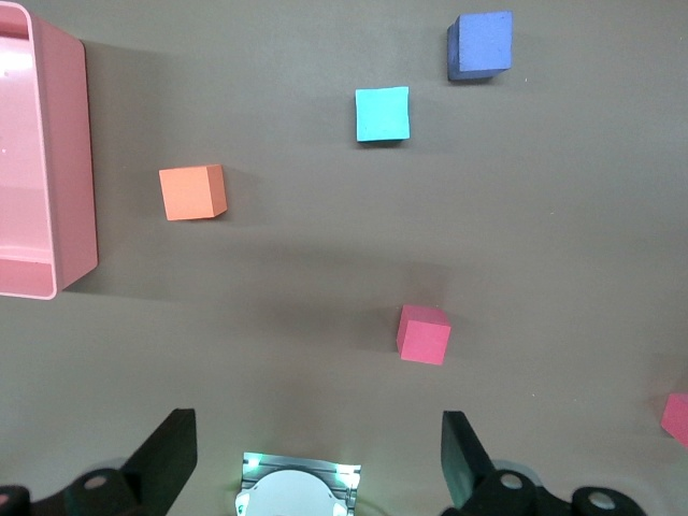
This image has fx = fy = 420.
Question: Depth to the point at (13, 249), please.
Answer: Maybe 59.0 cm.

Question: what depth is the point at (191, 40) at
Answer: Depth: 51.7 cm.

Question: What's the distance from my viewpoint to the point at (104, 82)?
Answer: Around 53.1 cm.

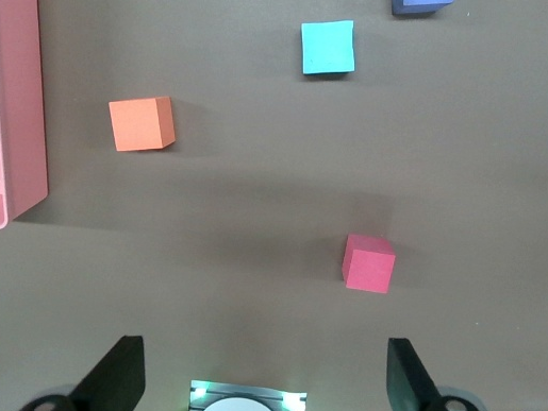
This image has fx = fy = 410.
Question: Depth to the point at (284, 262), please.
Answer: Maybe 62.9 cm.

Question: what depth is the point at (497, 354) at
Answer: Depth: 65.8 cm.

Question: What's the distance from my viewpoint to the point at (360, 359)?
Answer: Around 67.3 cm.

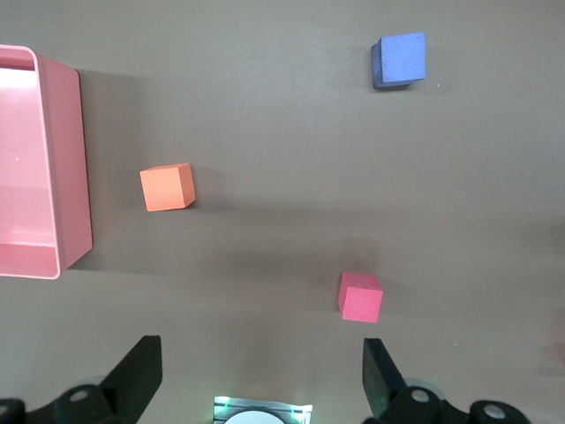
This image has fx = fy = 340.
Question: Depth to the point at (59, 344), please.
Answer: Maybe 65.6 cm.

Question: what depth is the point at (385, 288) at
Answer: Depth: 60.9 cm.

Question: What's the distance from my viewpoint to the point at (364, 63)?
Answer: Around 51.7 cm.

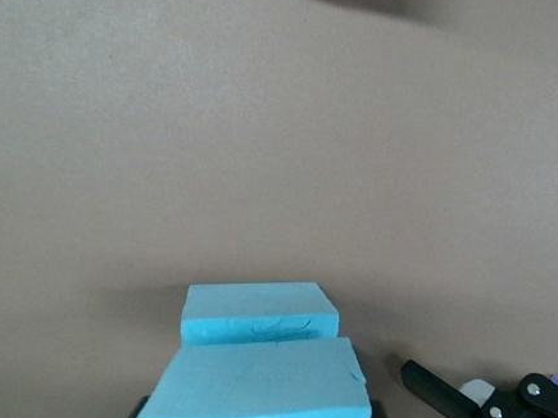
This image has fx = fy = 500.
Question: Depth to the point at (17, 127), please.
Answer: Maybe 23.1 cm.

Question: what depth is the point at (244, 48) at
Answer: Depth: 23.8 cm.

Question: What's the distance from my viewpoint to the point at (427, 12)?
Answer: Around 24.5 cm.

